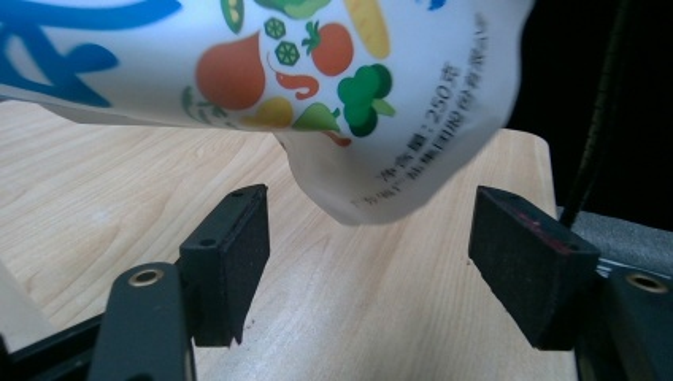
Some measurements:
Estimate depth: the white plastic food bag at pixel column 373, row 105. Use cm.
8.0 centimeters
